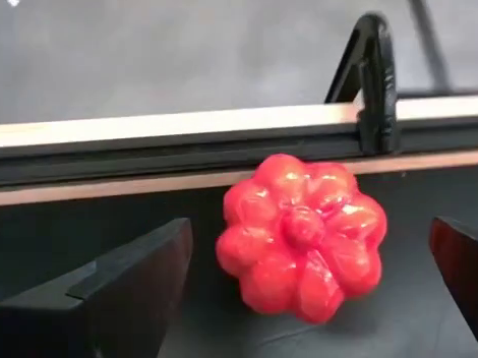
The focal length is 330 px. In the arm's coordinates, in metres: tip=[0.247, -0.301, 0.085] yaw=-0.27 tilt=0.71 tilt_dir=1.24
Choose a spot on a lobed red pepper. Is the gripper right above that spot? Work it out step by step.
Lobed red pepper: at (298, 241)
Spot straight below the gripper: (306, 245)
Gap right in the picture ≈ -0.003 m
Gap up in the picture ≈ 0.002 m
Picture right, in the arm's axes = (cos(yaw), sin(yaw)) = (cos(-0.27), sin(-0.27)) = (0.964, -0.267)
Picture up, in the arm's axes = (-sin(yaw), cos(yaw)) = (0.267, 0.964)
Move = gap right * picture right + gap up * picture up = -0.003 * (0.964, -0.267) + 0.002 * (0.267, 0.964) = (-0.002, 0.003) m
Target = tip + move = (0.247, -0.301) + (-0.002, 0.003) = (0.245, -0.298) m
Distance to move = sqrt((-0.002)^2 + 0.003^2) = 0.004 m
Lined up (within 0.02 m)? 0.004 < 0.02, so yes
